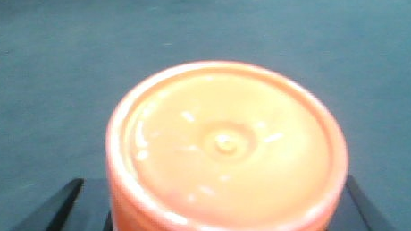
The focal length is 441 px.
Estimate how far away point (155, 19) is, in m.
0.780
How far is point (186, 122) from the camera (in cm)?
9.6
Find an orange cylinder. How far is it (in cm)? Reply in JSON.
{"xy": [228, 179], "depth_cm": 8.5}
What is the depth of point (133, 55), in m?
0.700
